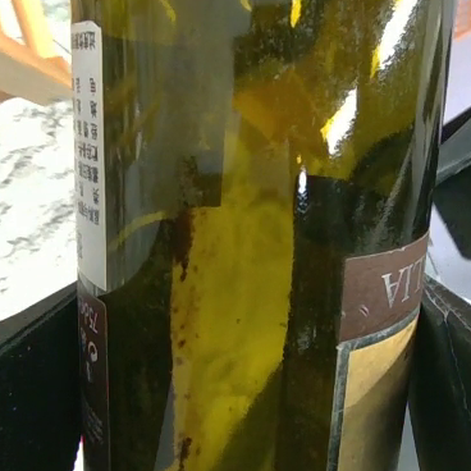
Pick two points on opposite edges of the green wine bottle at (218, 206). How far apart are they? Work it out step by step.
True size ≈ 5.9 cm
Opposite edges: (76, 206), (429, 206)
Apparent size = 429 − 76 = 353 px
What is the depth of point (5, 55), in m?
0.179
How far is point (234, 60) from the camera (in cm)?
7.5
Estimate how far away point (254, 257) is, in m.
0.080
